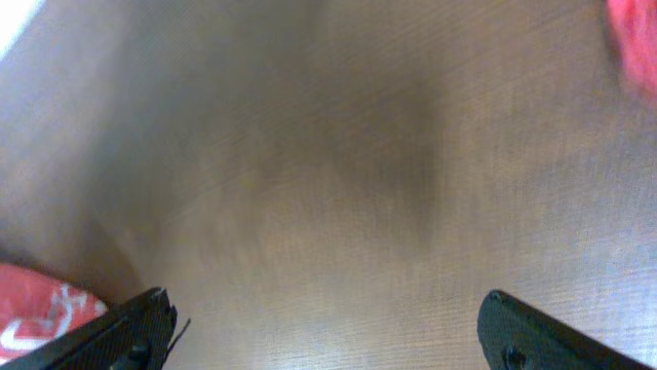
### Before grasping the cloth near (46, 307), does the gripper need to go left?
yes

### Looking at the wrist feed, should the fingers be moved up or down to point at the cloth near (46, 307)?
down

### if the hand moves 33 centimetres straight ahead, does it still fall short of the cloth near (46, 307)
no

